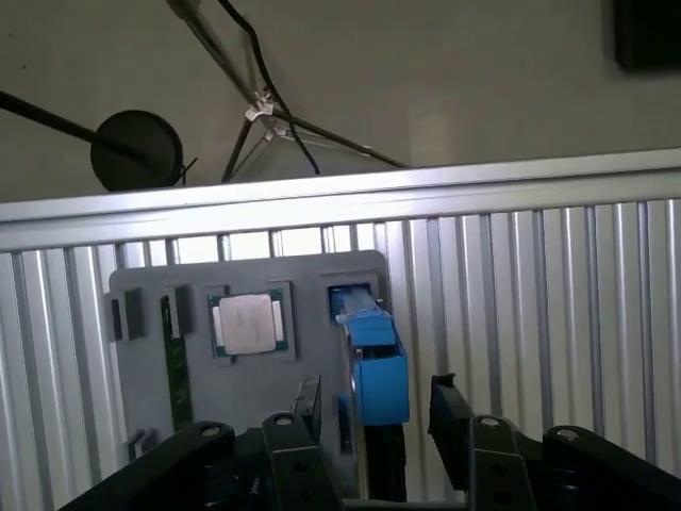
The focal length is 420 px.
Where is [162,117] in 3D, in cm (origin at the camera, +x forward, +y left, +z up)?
(109.3, 46.4, 37.5)

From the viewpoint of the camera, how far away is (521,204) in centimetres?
31.9

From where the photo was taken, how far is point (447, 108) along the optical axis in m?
1.120

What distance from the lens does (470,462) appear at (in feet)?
0.295

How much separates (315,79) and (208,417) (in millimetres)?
995

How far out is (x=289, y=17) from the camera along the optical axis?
110.4cm

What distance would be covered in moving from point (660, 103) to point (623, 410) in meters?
1.165

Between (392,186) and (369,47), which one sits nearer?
(392,186)

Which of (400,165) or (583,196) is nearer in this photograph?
(583,196)

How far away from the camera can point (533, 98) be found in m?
1.125

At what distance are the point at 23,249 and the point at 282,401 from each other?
228 millimetres

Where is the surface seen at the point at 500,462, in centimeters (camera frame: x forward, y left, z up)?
(8.8, -3.4, -4.2)

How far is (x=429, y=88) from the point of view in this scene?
44.01 inches

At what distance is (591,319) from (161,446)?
324mm

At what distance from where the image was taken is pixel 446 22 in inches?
44.02

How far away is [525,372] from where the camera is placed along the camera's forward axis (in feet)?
1.053

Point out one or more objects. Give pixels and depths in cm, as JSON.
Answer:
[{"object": "small square chip", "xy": [247, 323], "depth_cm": 29.9}]

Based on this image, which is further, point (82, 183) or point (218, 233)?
point (82, 183)
